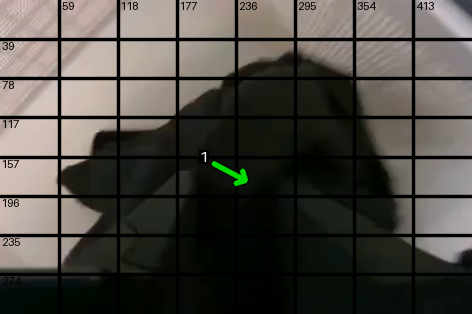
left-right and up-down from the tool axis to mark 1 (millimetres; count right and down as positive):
(+2, -7)
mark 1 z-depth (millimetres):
99
